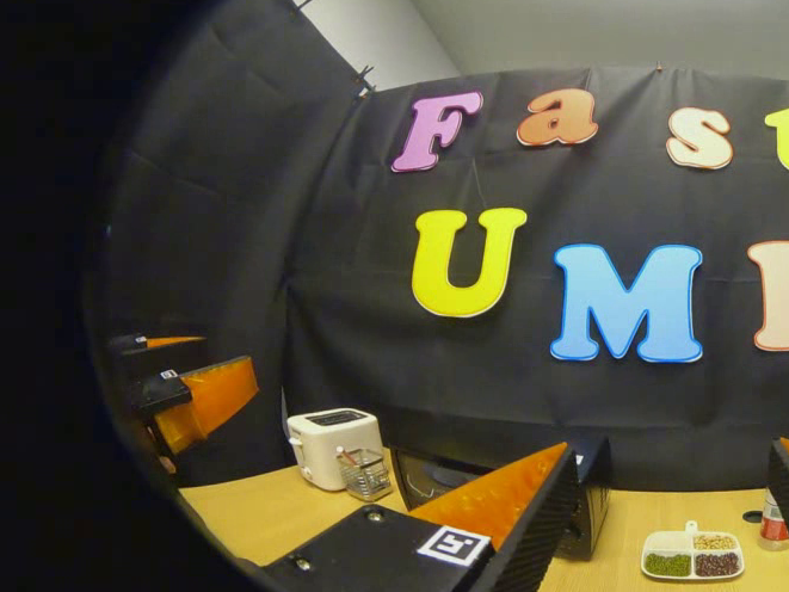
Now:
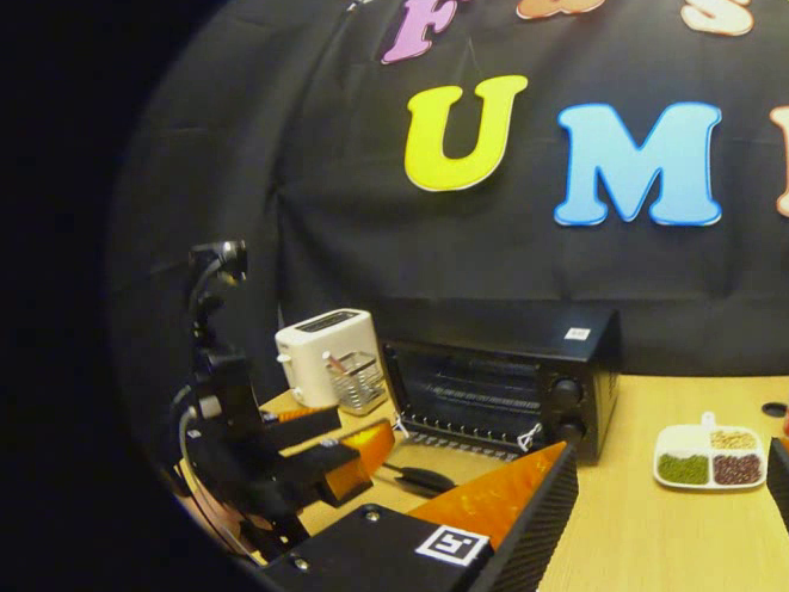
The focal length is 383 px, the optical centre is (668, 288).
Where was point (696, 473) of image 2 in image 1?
[680, 568]
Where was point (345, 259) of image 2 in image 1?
[353, 363]
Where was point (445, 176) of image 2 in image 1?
[451, 302]
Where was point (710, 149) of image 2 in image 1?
[693, 291]
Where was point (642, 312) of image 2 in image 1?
[631, 437]
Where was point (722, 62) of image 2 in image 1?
[704, 197]
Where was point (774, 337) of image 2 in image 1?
[754, 456]
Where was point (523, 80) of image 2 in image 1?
[523, 215]
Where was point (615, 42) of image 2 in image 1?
[606, 175]
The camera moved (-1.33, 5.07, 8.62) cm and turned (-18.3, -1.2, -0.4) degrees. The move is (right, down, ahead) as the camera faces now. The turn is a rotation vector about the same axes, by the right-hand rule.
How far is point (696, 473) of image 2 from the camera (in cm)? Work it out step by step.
Match in image 1: (680, 568)
Lens distortion: too large to triangulate
Depth: about 43.4 cm
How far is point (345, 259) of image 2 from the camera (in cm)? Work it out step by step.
Match in image 1: (353, 363)
Lens distortion: too large to triangulate
Depth: about 72.6 cm
